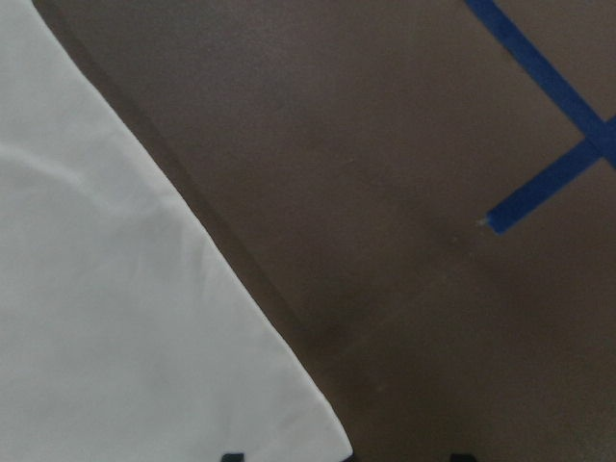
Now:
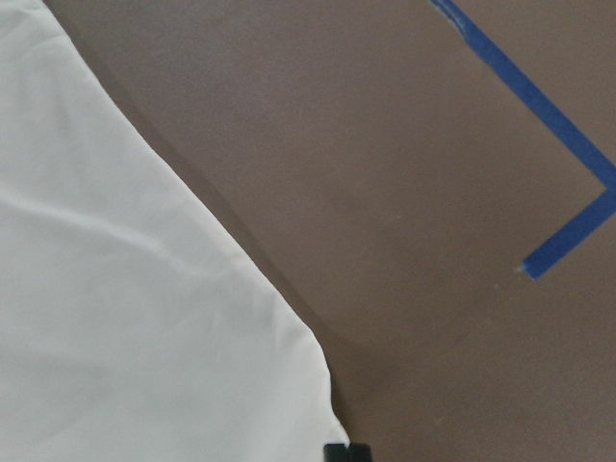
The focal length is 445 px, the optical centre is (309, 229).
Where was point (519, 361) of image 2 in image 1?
[476, 324]
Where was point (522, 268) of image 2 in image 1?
[485, 221]
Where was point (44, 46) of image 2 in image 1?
out of view
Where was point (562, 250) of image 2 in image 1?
[531, 203]
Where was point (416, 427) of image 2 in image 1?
[355, 393]
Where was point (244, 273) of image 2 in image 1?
[174, 213]
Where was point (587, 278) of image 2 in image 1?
[558, 235]
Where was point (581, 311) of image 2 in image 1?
[549, 271]
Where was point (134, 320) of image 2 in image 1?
[48, 260]
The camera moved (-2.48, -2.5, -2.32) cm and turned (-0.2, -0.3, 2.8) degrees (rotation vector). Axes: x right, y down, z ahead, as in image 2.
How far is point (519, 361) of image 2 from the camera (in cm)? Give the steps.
Same point in image 1: (476, 324)
Lens distortion: small
With the camera's turn undone = (476, 324) rotated by (0.2, 0.3, -2.8) degrees = (483, 314)
Disparity in y = 314 - 361 = -47 px
Pixels from centre = 314 - 229 = 85 px
Depth = (focal length · move down - pixels from centre · move ahead) / disparity = (445 · (-2.5) - 85 · (-2.32)) / (-47) = (-1112.5 - (-197.2)) / (-47) = -915.3 / (-47) = 19.5 cm
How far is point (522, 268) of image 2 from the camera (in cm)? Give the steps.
Same point in image 1: (485, 221)
Lens distortion: small
With the camera's turn undone = (485, 221) rotated by (0.2, 0.3, -2.8) degrees = (487, 211)
Disparity in y = 211 - 268 = -57 px
Pixels from centre = 211 - 229 = -18 px
Depth = (focal length · move down - pixels from centre · move ahead) / disparity = (445 · (-2.5) - (-18) · (-2.32)) / (-57) = (-1112.5 - 41.76) / (-57) = -1154.26 / (-57) = 20.3 cm
